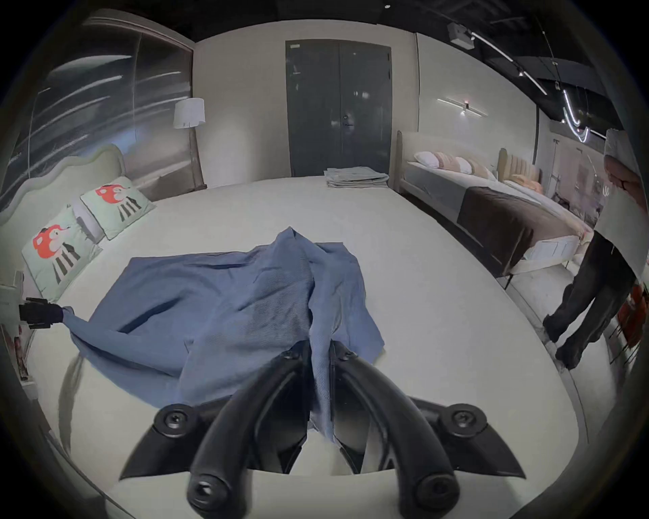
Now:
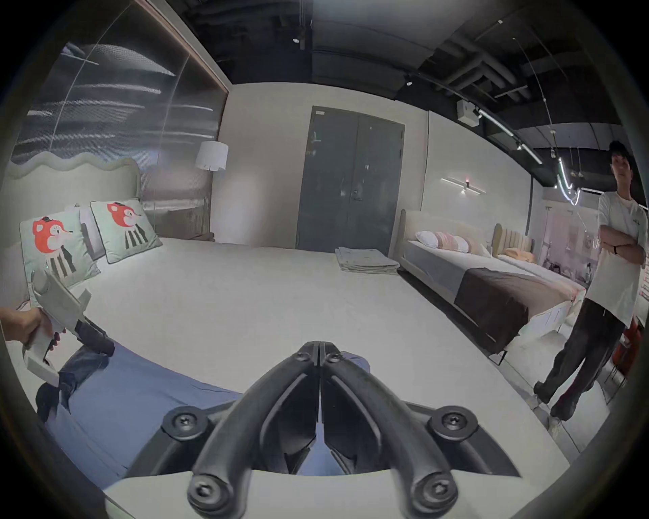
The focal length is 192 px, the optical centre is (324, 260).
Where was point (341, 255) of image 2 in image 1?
[328, 174]
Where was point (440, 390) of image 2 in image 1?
[423, 289]
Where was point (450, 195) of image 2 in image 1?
[448, 116]
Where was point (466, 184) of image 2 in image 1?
[466, 106]
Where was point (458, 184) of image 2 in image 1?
[457, 105]
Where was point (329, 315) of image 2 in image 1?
[309, 224]
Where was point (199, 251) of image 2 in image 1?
[190, 202]
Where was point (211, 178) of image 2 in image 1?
[194, 137]
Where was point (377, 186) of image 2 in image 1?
[368, 110]
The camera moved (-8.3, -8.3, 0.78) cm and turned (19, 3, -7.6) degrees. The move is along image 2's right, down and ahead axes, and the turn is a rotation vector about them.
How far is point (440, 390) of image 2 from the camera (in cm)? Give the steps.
In image 1: (423, 289)
Lens distortion: too large to triangulate
Estimated depth ≈ 27.3 cm
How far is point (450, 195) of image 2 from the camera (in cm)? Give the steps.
In image 1: (448, 116)
Lens distortion: too large to triangulate
Estimated depth ≈ 269.5 cm
